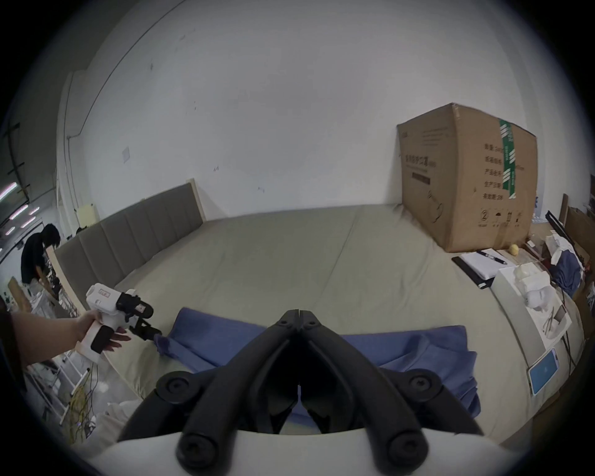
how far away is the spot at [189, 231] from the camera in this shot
It's roughly 46.3 inches from the lens.
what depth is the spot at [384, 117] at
31.0 inches or so.
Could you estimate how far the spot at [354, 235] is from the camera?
The depth is 26.9 inches.
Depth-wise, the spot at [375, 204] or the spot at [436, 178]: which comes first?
The spot at [436, 178] is in front.
